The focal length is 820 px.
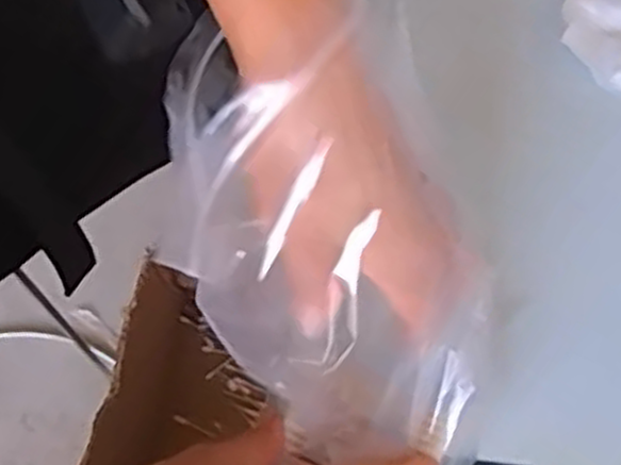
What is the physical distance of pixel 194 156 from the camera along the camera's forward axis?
0.876 feet

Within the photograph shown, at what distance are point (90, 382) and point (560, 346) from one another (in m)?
0.620

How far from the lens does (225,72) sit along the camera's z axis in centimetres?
31.2

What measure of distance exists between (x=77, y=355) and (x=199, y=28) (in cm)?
67.4

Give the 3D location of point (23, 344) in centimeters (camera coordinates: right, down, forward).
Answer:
(-30.0, 11.8, 89.6)

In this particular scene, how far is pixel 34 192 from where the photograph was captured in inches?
16.92

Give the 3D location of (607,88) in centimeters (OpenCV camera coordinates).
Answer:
(17.5, -8.5, 47.2)

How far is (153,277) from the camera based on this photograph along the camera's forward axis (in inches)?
34.23

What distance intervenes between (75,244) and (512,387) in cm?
25.0

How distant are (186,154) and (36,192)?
19.0 cm

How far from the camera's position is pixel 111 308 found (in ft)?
2.972

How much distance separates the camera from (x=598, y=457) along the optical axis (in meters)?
0.374

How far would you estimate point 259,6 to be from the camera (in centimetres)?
25.5

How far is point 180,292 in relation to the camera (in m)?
0.868

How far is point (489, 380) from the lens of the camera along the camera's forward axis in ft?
1.287

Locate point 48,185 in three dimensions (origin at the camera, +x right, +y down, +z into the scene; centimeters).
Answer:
(-13.3, -2.4, 43.3)
